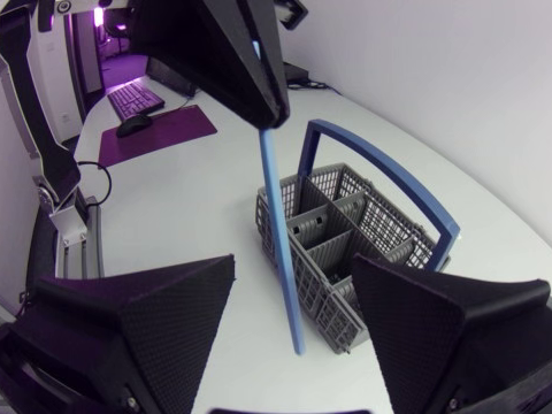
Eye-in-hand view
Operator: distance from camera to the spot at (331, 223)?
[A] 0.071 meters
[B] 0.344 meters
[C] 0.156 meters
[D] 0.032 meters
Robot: B
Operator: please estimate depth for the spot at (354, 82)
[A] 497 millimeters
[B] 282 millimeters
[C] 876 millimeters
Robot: C
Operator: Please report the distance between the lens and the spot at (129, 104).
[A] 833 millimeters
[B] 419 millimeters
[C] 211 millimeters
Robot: A
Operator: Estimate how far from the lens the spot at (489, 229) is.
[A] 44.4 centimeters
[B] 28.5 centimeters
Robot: A
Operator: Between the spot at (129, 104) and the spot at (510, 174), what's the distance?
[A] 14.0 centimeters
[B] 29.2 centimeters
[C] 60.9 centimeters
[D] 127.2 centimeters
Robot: D
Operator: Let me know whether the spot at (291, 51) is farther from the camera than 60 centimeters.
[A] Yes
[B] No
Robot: A
